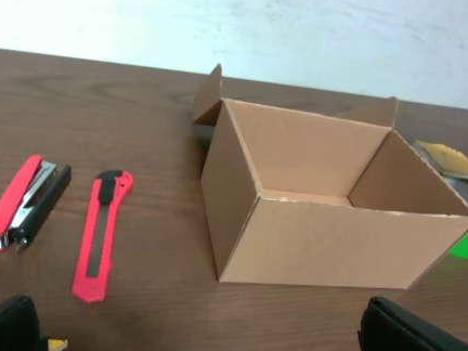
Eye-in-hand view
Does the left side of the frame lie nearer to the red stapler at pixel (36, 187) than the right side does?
yes
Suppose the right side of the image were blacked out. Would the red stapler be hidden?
no
